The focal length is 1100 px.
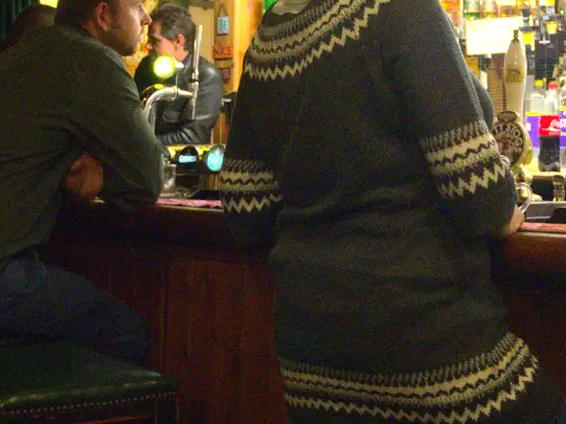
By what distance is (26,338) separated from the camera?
2.67m

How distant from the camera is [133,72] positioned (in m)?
6.48

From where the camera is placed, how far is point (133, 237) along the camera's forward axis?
283 cm

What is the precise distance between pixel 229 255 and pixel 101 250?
23.9 inches

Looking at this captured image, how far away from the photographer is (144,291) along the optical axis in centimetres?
284

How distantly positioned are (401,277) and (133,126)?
1.27 m

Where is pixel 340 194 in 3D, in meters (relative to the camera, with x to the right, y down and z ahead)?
(0.08, -0.03, 1.59)

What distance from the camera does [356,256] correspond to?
158cm

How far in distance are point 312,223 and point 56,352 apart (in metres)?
0.91

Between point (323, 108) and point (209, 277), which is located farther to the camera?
point (209, 277)

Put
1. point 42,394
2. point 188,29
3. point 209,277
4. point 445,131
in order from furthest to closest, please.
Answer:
point 188,29 → point 209,277 → point 42,394 → point 445,131

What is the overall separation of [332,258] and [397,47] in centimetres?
32

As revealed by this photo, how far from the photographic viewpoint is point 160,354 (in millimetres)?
2769

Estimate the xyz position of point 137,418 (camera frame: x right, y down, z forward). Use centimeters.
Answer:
(-27, 39, 216)

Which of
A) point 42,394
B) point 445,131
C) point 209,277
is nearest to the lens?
point 445,131

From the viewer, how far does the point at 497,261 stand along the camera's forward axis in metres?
1.84

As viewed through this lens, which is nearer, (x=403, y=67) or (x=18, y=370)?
(x=403, y=67)

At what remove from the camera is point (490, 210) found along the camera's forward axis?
1.52 meters

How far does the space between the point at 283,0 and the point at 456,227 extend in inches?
18.3

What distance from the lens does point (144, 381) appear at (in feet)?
7.11

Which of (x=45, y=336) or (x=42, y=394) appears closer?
(x=42, y=394)

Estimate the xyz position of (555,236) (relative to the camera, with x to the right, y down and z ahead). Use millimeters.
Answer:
(453, 42, 1794)

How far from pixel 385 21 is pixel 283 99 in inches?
9.4
